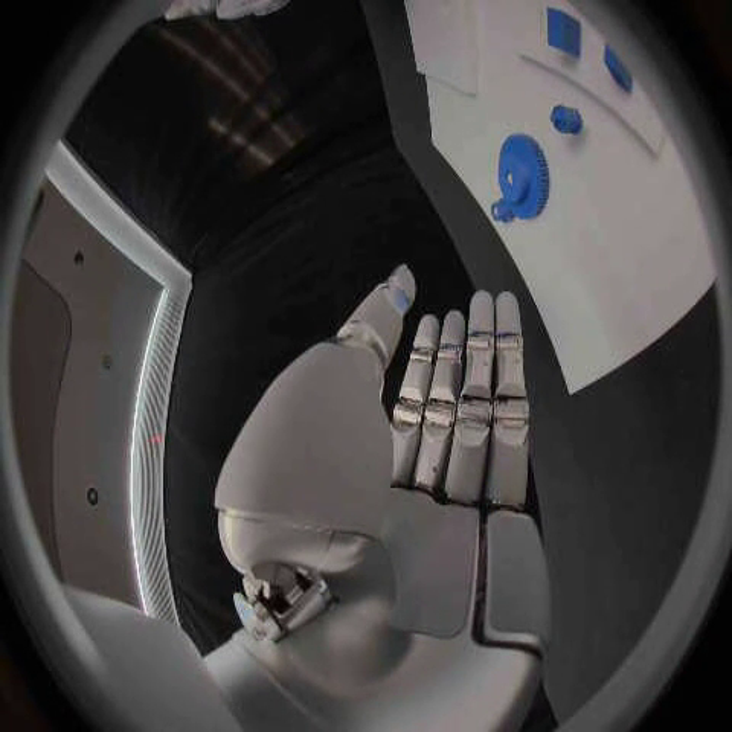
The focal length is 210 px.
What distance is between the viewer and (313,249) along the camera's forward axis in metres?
1.03

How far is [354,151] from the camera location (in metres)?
1.07

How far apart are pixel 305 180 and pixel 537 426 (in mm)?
1609

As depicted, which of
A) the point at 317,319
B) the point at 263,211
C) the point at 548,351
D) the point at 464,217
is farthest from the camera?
the point at 263,211

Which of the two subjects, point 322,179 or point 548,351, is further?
point 322,179

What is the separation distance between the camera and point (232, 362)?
3.408 feet

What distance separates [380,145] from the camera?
1.02 m

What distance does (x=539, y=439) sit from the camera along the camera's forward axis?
23.2 cm

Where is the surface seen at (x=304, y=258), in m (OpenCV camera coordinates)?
(-0.348, -0.470, 1.037)

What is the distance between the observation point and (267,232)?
1.21 metres

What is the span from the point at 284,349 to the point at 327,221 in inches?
24.54

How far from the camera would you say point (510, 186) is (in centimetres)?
12.8

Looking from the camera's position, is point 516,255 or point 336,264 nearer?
point 516,255

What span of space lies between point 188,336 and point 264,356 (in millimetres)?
976

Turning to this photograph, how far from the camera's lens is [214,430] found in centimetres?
97.6

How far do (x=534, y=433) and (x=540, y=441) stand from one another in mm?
17

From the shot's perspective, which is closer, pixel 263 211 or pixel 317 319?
pixel 317 319

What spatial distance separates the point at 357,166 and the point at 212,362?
1.36m

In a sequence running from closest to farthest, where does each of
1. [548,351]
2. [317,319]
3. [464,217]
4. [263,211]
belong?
[548,351], [464,217], [317,319], [263,211]

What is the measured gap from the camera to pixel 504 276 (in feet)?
0.79

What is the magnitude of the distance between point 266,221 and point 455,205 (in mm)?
1426

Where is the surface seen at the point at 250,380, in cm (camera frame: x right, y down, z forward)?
(-60.2, 5.8, 96.3)

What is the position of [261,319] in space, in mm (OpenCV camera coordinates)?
(-584, -206, 1036)
